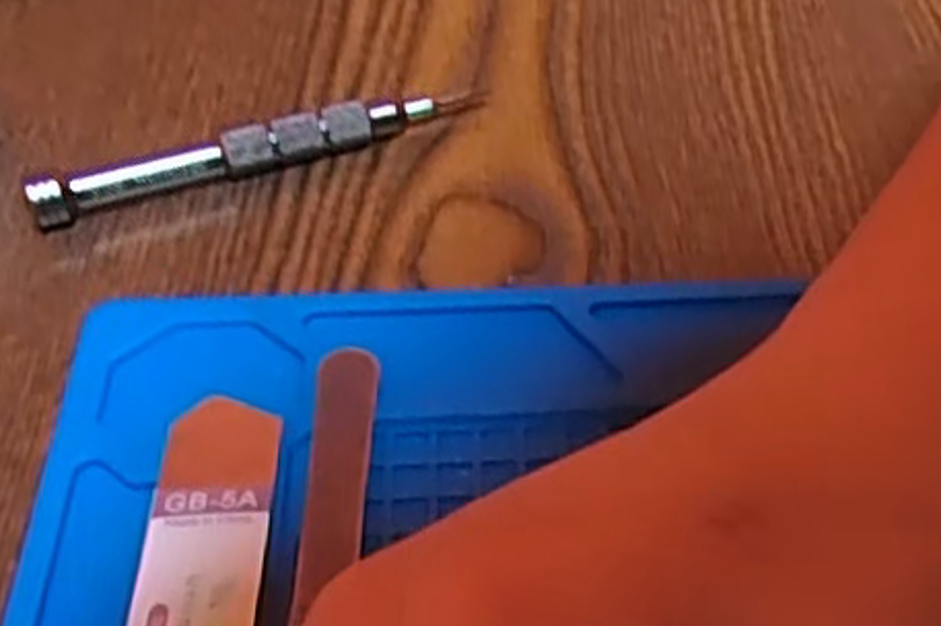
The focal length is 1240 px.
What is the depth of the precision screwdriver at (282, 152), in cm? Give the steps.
Edges: (29, 210), (471, 94)
Physical size across the view: about 10.3 cm
Size in the image = sqrt((471 - 29)^2 + (210 - 94)^2) = 457 px
Depth = focal length * physical size / size in the image = 1240 * 10.3 / 457 = 27.9 cm
